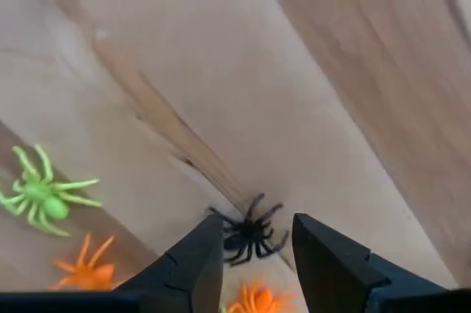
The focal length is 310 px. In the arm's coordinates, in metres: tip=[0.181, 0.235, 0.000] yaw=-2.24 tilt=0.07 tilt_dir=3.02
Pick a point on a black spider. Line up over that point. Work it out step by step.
Black spider: pixel (247, 230)
Where the gripper would land: (260, 212)
Error right in the picture ≈ -0.005 m
Error up in the picture ≈ -0.008 m
Picture right, in the arm's axes = (cos(yaw), sin(yaw)) = (cos(-2.24), sin(-2.24)) = (-0.620, -0.784)
Picture up, in the arm's axes = (-sin(yaw), cos(yaw)) = (0.784, -0.620)
Move = error right × picture right + error up × picture up = -0.005 × (-0.620, -0.784) + (-0.008) × (0.784, -0.620) = (-0.003, 0.009) m
New position = tip + move = (0.181, 0.235) + (-0.003, 0.009) = (0.178, 0.244) m
Length of the move = √((-0.003)² + 0.009²) = 0.009 m
Lined up already (within 0.02 m)? 0.009 < 0.02, so yes
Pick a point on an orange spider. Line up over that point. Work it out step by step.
Orange spider: pixel (258, 307)
Where the gripper would land: (260, 212)
Error right in the picture ≈ 0.000 m
Error up in the picture ≈ -0.047 m
Picture right, in the arm's axes = (cos(yaw), sin(yaw)) = (cos(-2.24), sin(-2.24)) = (-0.620, -0.784)
Picture up, in the arm's axes = (-sin(yaw), cos(yaw)) = (0.784, -0.620)
Move = error right × picture right + error up × picture up = 0.000 × (-0.620, -0.784) + (-0.047) × (0.784, -0.620) = (-0.037, 0.029) m
New position = tip + move = (0.181, 0.235) + (-0.037, 0.029) = (0.144, 0.264) m
Length of the move = √((-0.037)² + 0.029²) = 0.047 m
Lined up already (within 0.02 m)? 0.047 ≥ 0.02, so no
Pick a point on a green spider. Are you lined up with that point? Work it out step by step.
Green spider: pixel (44, 195)
Where the gripper would land: (260, 212)
Error right in the picture ≈ -0.076 m
Error up in the picture ≈ 0.010 m
Picture right, in the arm's axes = (cos(yaw), sin(yaw)) = (cos(-2.24), sin(-2.24)) = (-0.620, -0.784)
Picture up, in the arm's axes = (-sin(yaw), cos(yaw)) = (0.784, -0.620)
Move = error right × picture right + error up × picture up = -0.076 × (-0.620, -0.784) + 0.010 × (0.784, -0.620) = (0.055, 0.053) m
New position = tip + move = (0.181, 0.235) + (0.055, 0.053) = (0.236, 0.288) m
Length of the move = √(0.055² + 0.053²) = 0.076 m
Lined up (within 0.02 m)? 0.076 ≥ 0.02, so no
